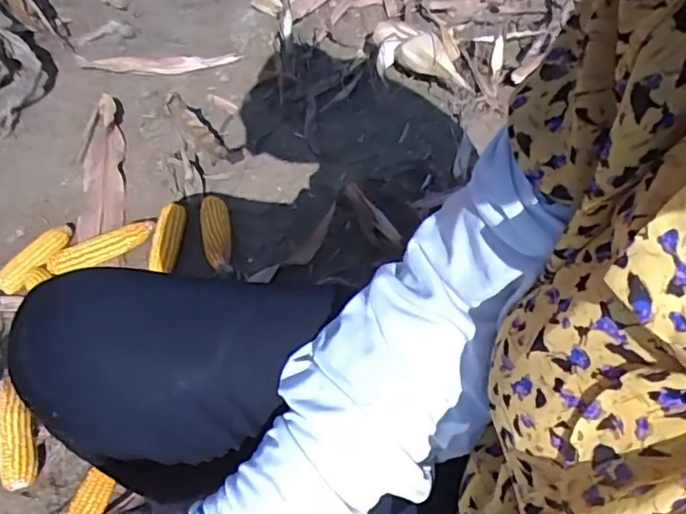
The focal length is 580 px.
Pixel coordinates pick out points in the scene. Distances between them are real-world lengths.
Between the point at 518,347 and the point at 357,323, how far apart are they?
0.109 metres

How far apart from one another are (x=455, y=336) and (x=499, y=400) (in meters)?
0.056

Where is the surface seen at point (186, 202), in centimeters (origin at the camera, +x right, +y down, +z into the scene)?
(-28.5, -10.0, 106.0)

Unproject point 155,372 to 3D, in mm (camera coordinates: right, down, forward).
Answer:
(-114, 70, 351)

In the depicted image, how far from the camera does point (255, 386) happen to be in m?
0.361

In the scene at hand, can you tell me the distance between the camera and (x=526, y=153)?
10.16 inches

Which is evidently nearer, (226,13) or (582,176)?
(582,176)

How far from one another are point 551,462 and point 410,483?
11.7 cm

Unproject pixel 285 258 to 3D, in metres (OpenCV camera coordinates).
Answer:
(-0.095, 0.003, 0.957)

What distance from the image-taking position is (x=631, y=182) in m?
0.220

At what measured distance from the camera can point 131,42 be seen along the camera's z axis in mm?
1360

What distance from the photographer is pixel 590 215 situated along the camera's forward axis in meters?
0.230

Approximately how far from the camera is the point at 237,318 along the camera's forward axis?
0.374m

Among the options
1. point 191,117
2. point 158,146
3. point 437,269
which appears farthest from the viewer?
point 158,146

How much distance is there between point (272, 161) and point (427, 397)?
2.920 ft

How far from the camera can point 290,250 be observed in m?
0.957

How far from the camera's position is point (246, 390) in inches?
14.20

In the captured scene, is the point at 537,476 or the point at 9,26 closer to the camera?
the point at 537,476

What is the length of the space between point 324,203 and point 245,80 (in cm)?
41.0

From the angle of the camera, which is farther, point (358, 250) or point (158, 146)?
point (158, 146)

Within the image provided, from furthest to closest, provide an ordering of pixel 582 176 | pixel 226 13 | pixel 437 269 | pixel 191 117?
pixel 226 13 > pixel 191 117 > pixel 437 269 > pixel 582 176

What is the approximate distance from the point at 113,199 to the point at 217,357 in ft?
2.753

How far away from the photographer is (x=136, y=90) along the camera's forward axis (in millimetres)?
1251
